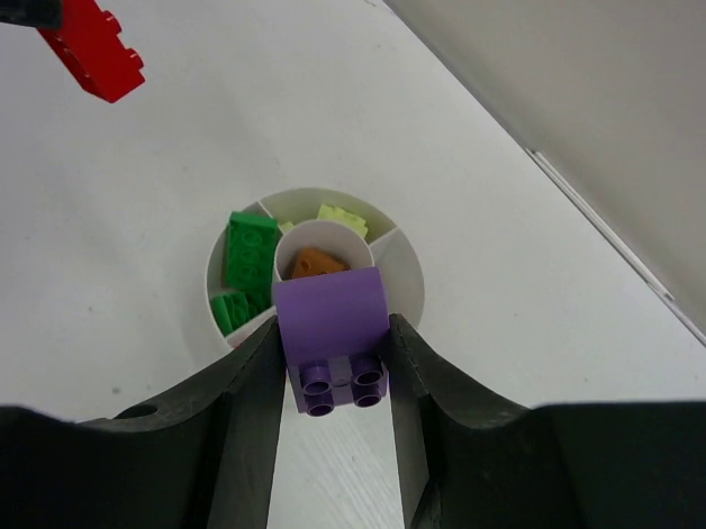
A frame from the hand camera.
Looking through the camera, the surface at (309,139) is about 47.3 cm away.
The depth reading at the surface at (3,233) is 36.5 cm.
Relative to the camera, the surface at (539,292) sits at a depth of 44.4 cm.
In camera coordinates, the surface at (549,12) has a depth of 46.6 cm.
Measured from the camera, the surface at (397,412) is 10.9 cm away.
